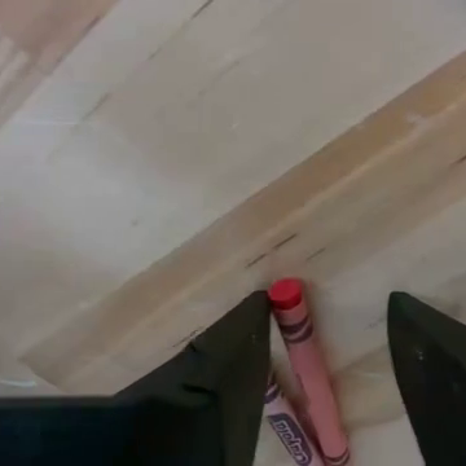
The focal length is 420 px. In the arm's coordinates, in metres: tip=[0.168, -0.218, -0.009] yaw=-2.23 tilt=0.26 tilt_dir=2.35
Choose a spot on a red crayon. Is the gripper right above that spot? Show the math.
Red crayon: at (306, 369)
Where the gripper would land: (331, 309)
Gap right in the picture: about -0.006 m
Gap up in the picture: about -0.013 m
Picture right, in the arm's axes = (cos(yaw), sin(yaw)) = (cos(-2.23), sin(-2.23)) = (-0.612, -0.790)
Picture up, in the arm's axes = (-sin(yaw), cos(yaw)) = (0.790, -0.612)
Move = gap right * picture right + gap up * picture up = -0.006 * (-0.612, -0.790) + (-0.013) * (0.790, -0.612) = (-0.007, 0.013) m
Goal = tip + move = (0.168, -0.218) + (-0.007, 0.013) = (0.161, -0.205) m
Length of the move = sqrt((-0.007)^2 + 0.013^2) = 0.015 m
Lined up (within 0.02 m)? 0.015 < 0.02, so yes
